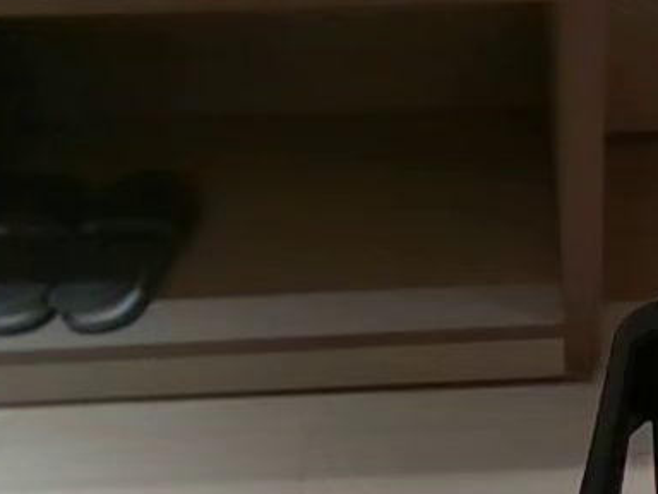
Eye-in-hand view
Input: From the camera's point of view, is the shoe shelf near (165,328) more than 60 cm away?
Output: Yes
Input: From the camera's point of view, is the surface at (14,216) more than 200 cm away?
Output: No
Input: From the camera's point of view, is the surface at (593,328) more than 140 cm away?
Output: No
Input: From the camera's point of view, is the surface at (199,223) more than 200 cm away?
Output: No
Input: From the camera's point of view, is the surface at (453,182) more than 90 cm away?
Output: Yes
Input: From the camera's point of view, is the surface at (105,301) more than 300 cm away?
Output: No
